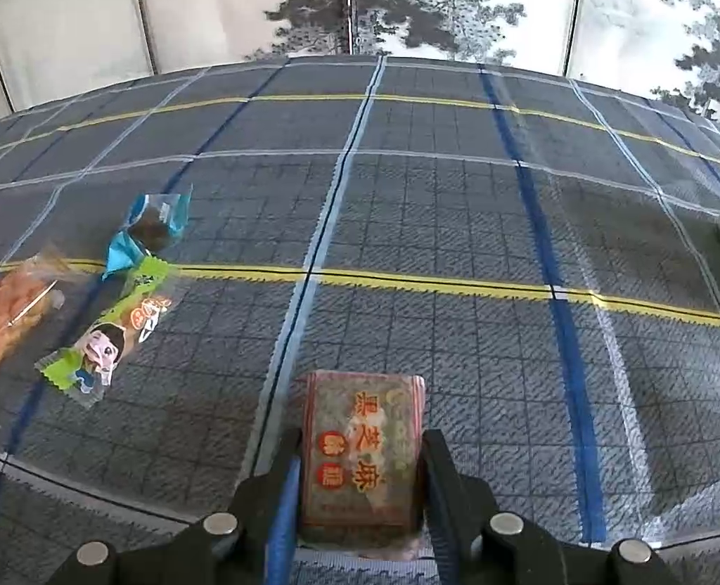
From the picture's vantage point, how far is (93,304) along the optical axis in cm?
17.3

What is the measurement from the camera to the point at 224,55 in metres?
0.856

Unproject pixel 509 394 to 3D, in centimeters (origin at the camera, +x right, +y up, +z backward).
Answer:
(5.1, -3.4, -13.8)

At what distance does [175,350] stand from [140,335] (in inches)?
0.65

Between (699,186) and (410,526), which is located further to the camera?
(699,186)

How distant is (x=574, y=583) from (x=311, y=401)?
0.079 meters

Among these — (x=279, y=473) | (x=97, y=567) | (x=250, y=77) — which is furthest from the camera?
(x=250, y=77)

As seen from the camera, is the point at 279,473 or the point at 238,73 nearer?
the point at 279,473

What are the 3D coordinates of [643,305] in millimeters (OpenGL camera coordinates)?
(128, -3, -166)

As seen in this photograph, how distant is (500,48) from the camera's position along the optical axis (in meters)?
0.807

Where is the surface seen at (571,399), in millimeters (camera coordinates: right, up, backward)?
(74, -36, -135)

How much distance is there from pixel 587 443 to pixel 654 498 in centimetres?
3.2

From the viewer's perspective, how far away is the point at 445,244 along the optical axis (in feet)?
0.636

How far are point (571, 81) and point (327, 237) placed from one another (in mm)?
389

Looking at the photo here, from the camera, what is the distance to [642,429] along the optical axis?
123mm

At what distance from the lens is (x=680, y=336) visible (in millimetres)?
153

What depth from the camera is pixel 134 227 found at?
177mm

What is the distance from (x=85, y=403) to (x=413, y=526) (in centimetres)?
12.4

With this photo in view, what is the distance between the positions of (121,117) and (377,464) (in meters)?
0.412

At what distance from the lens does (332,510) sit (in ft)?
0.311

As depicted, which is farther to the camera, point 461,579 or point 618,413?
point 618,413

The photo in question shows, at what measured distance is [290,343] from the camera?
156 mm

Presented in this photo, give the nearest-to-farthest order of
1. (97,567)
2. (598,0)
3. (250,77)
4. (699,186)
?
(97,567)
(699,186)
(250,77)
(598,0)
